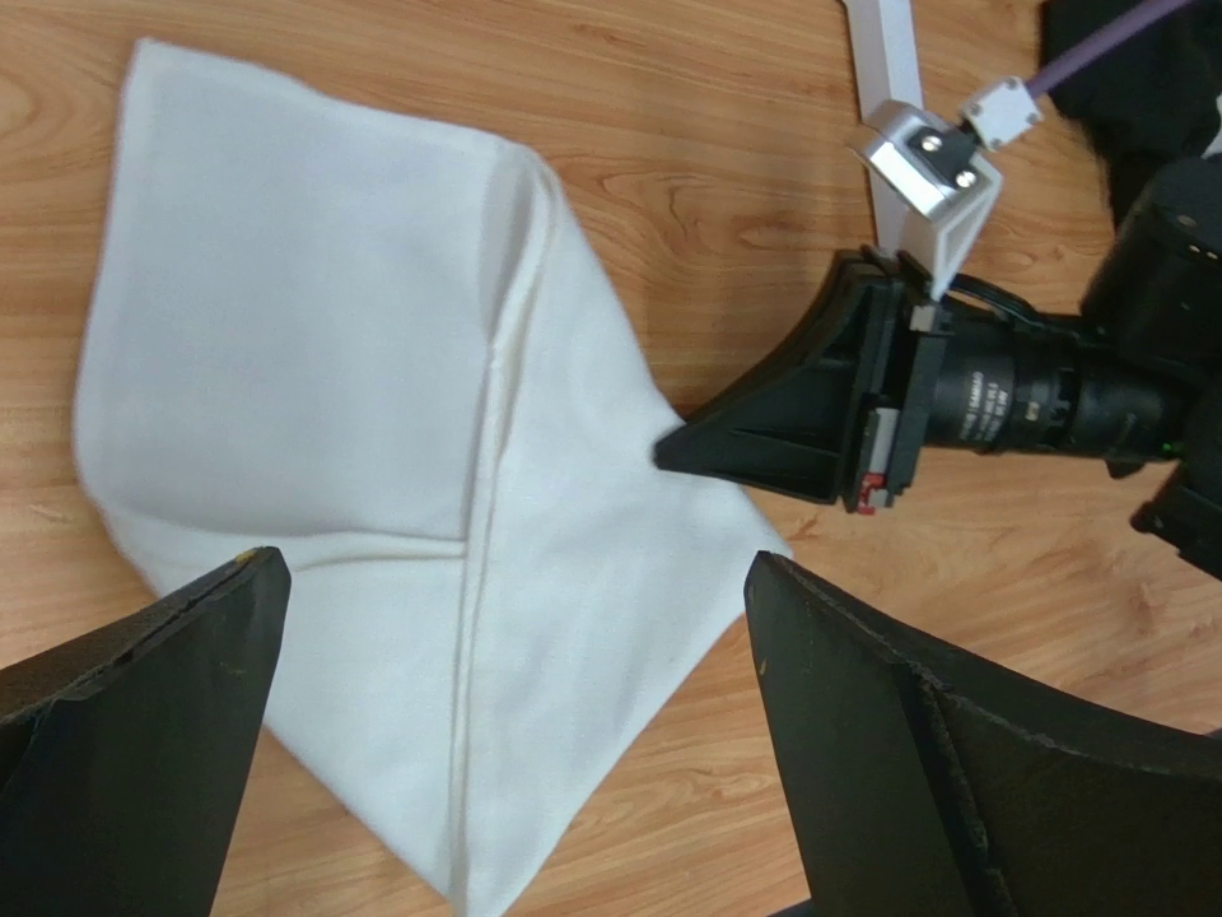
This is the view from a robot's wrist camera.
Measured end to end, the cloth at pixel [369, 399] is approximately 0.327 meters.
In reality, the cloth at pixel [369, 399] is 0.198 meters wide.
